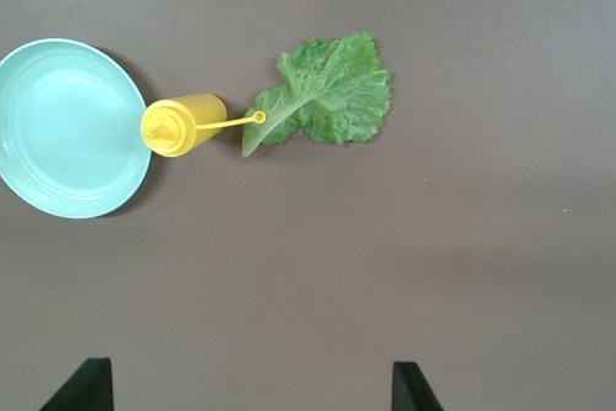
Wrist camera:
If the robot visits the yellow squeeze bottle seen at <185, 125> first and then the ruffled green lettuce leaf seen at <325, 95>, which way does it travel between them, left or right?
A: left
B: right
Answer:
B
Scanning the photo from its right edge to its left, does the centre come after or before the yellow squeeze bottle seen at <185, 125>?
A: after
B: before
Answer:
B
